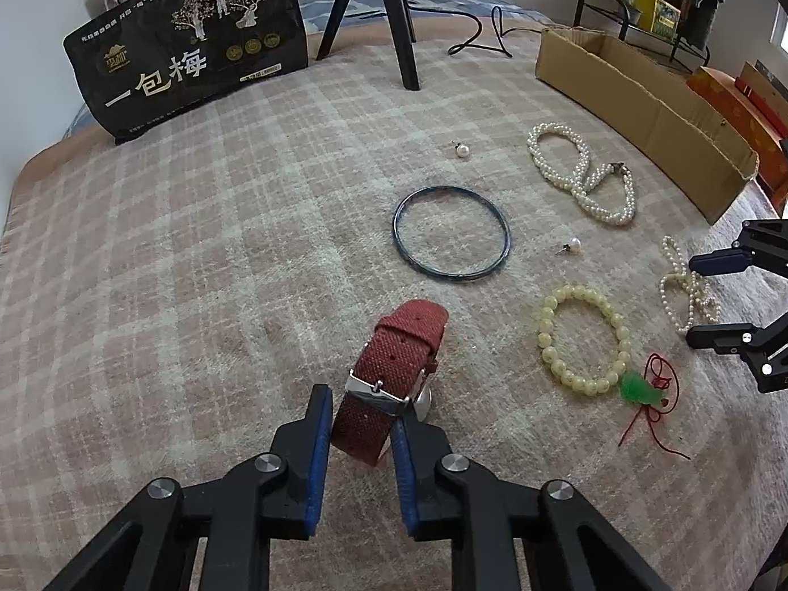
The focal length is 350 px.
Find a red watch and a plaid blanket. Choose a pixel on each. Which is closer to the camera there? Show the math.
Red watch: pixel (393, 368), depth ≈ 10.6 cm
Plaid blanket: pixel (185, 275), depth ≈ 18.5 cm
Comparison: 10.6 < 18.5
Closer to the camera: red watch
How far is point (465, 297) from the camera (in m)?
0.168
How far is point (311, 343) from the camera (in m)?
0.162
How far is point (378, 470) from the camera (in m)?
0.134
